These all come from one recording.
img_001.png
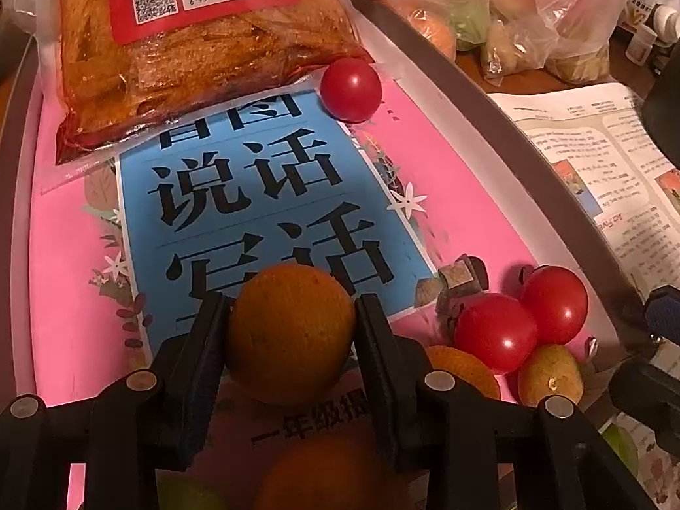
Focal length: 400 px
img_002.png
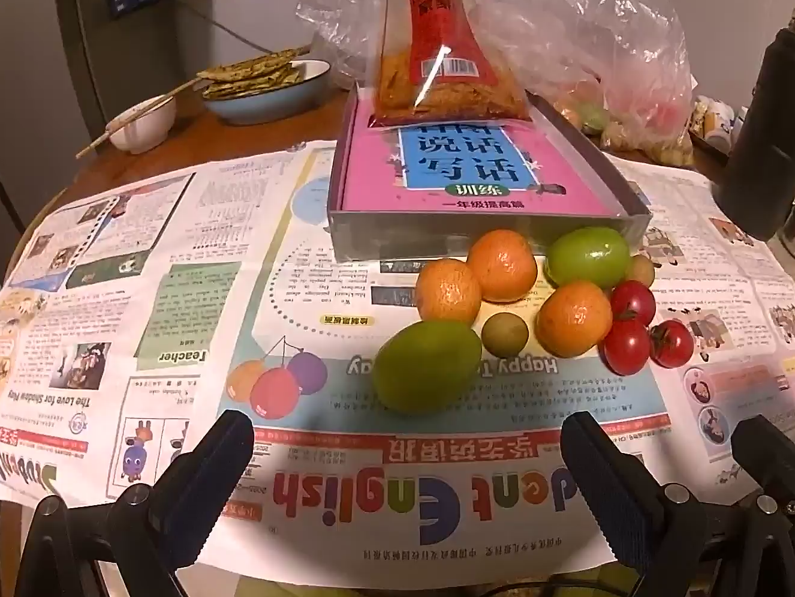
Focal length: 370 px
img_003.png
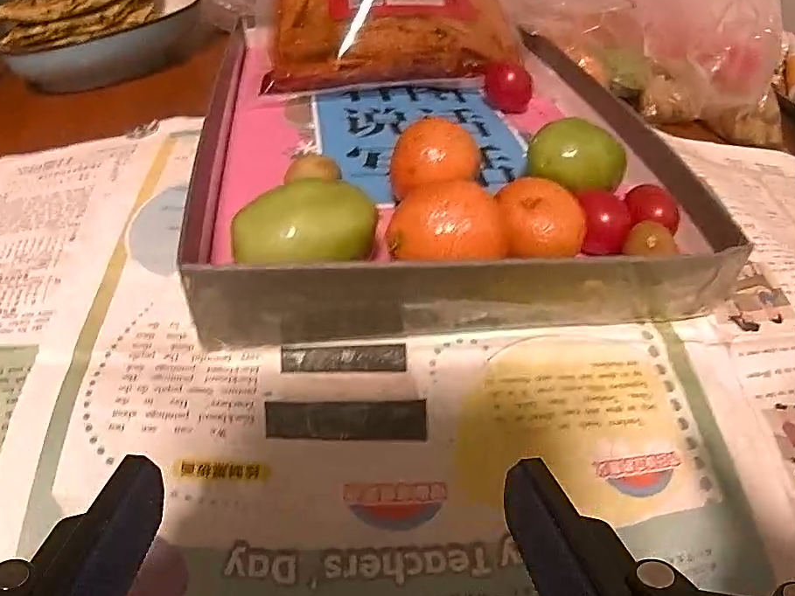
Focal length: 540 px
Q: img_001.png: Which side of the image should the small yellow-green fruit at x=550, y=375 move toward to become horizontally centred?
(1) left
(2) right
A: (1)
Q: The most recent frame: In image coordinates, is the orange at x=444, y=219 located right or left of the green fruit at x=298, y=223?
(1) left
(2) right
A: (2)
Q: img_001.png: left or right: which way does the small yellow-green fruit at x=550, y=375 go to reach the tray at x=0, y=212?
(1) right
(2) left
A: (2)
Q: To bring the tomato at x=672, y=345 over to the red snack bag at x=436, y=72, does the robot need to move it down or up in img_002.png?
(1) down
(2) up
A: (2)
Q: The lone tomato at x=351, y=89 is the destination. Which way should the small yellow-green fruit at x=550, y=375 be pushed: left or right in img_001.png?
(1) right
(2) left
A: (2)
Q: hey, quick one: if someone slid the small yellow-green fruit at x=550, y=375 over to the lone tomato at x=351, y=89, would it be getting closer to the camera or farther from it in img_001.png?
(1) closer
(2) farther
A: (2)
